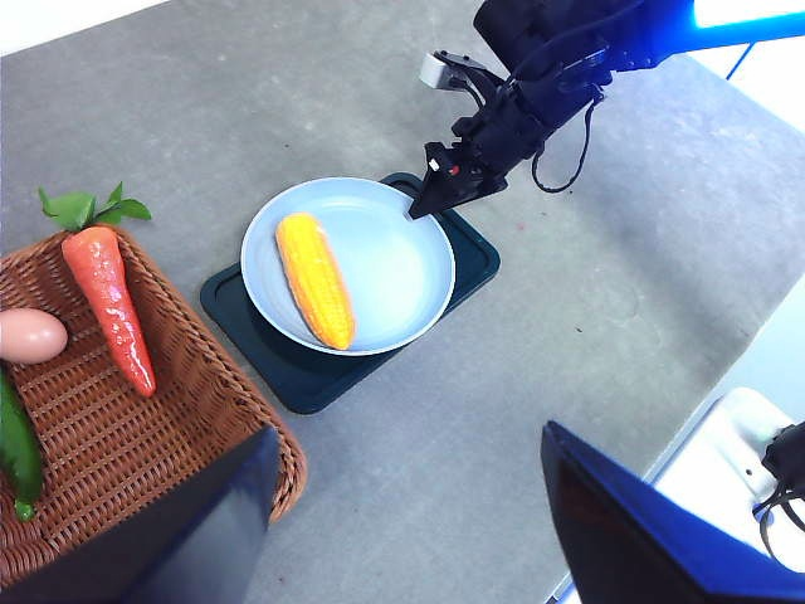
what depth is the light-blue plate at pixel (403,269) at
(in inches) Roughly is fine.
23 inches.

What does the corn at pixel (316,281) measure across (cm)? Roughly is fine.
5 centimetres.

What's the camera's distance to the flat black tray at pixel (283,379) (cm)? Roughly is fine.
50 centimetres.

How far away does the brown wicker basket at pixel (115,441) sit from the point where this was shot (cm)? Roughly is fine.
44 centimetres.

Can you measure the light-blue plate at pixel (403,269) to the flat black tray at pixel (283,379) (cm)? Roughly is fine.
17 centimetres.

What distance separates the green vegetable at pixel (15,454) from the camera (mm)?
404 millimetres.

